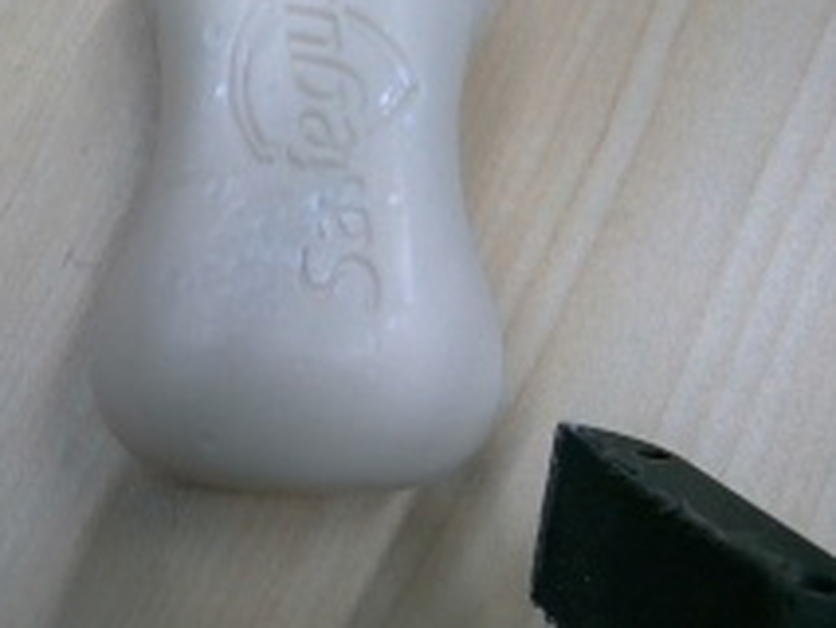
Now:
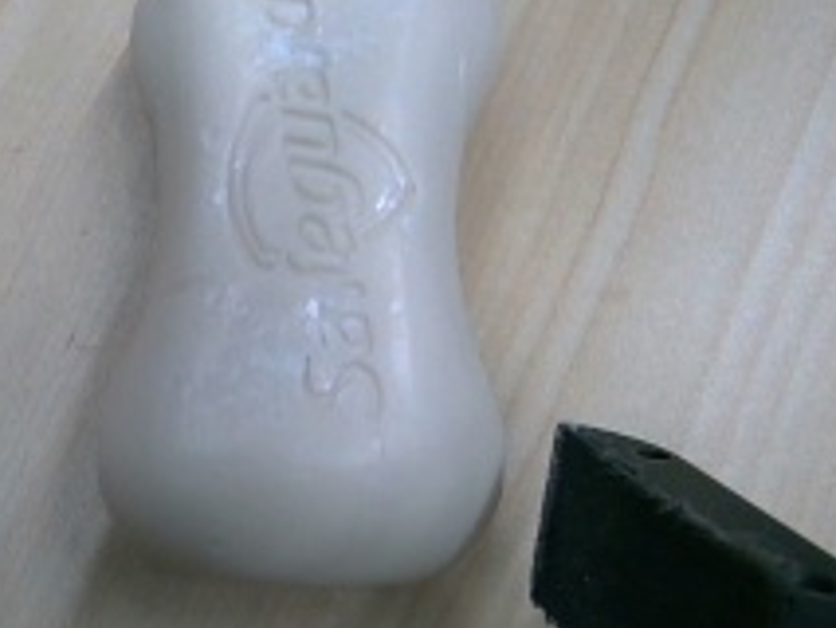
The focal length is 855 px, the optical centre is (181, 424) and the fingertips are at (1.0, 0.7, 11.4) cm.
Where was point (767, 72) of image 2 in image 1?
out of view
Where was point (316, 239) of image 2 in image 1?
[317, 134]
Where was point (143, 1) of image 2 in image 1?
out of view
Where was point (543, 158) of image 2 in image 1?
[548, 83]
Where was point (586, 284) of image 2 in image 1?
[590, 207]
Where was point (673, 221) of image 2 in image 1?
[678, 147]
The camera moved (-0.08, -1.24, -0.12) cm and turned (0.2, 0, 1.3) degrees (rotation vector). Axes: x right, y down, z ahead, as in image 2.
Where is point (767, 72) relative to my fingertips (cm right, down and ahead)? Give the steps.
Same point in image 1: out of view, so can't triangulate
Estimated depth ≈ 13.2 cm
Right of the camera ≈ 9.2 cm
Down from the camera ≈ -5.5 cm
Offset = (right, down, depth) − fingertips = (9.2, -5.5, 13.2) − (1.0, 0.7, 11.4) = (8.2, -6.2, 1.8) cm
Between the fingers? no
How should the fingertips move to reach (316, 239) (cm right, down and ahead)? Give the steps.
Same point in image 1: (317, 134)
Lens distortion: small
Corrected for the turn = (317, 134) rotated by (-0.2, 0, -1.3) degrees = (310, 134)
Shift in y = 134 − 239 = -105 px
Pixels from centre = 134 − 424 = -290 px
Depth = (focal length × move down − pixels from centre × move ahead) / shift = (855 × (-1.24) − (-290) × (-0.12)) / (-105) = (-1060.2 − 34.8) / (-105) = -1095 / (-105) = 10.4 cm
Right of the camera = (x − centre x) × depth / focal length = (316 − 181) × 10.4 / 855 = 1.6 cm
Down from the camera = (y − centre y) × depth / focal length = (239 − 424) × 10.4 / 855 = -2.3 cm
Offset = (right, down, depth) − fingertips = (1.6, -2.3, 10.4) − (1.0, 0.7, 11.4) = (0.6, -3.0, -1.0) cm
Between the fingers? no
